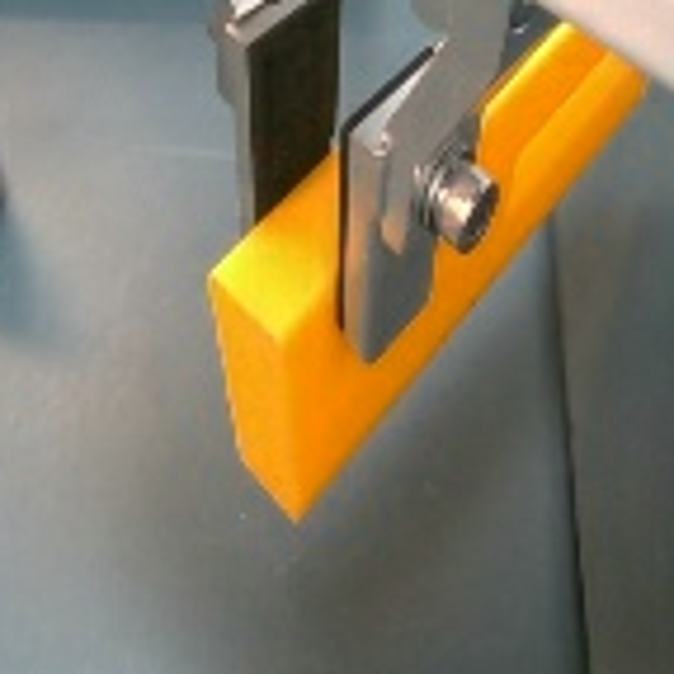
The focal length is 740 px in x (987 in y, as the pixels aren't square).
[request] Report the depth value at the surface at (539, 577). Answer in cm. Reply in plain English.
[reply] 22.1 cm or so.
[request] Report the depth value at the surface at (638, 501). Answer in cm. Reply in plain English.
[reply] 20.9 cm or so.
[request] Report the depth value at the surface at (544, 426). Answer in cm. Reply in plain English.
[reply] 24.6 cm or so.
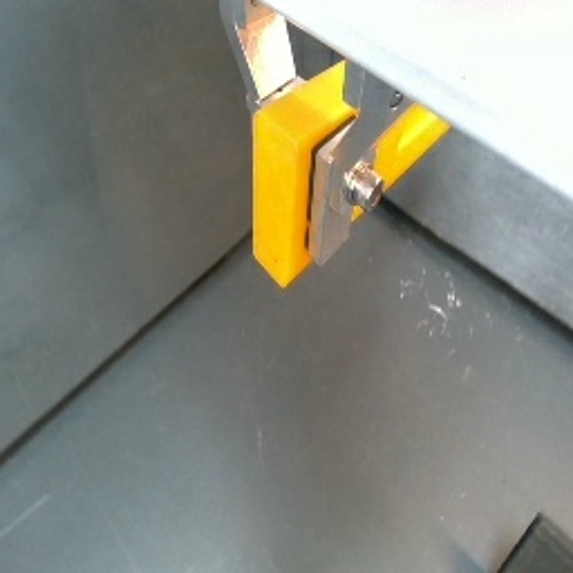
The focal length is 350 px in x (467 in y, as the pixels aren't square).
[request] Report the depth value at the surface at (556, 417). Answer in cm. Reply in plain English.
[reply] 20.8 cm or so.
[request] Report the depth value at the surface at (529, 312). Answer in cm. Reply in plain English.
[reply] 24.5 cm or so.
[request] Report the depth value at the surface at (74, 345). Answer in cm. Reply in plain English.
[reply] 20.0 cm or so.
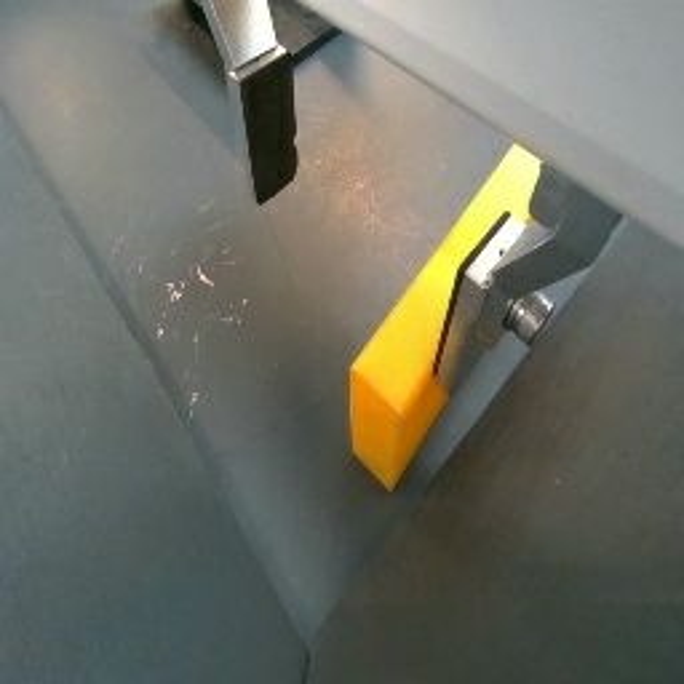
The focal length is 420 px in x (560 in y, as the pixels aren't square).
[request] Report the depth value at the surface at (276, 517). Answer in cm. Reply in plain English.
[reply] 16.2 cm or so.
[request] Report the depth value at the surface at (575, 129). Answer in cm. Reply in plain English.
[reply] 6.0 cm or so.
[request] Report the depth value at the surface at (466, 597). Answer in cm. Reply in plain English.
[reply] 11.3 cm or so.
